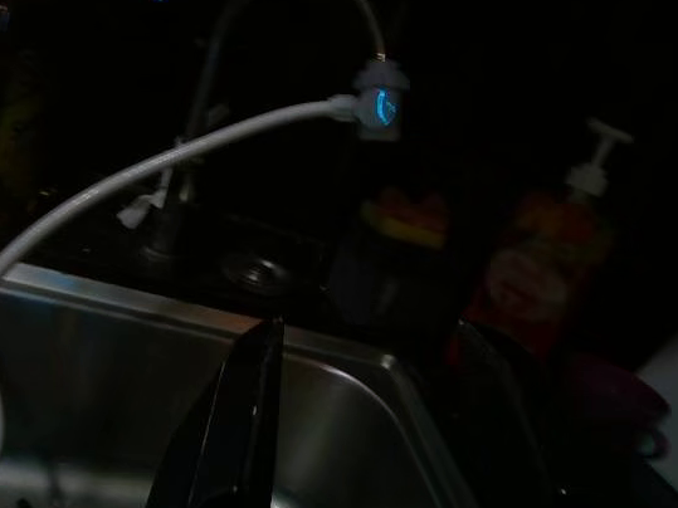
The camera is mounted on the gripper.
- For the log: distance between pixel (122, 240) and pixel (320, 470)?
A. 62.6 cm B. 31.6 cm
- B
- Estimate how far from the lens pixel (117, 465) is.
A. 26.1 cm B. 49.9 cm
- B
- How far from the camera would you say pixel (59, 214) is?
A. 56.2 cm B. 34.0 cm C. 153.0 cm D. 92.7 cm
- B
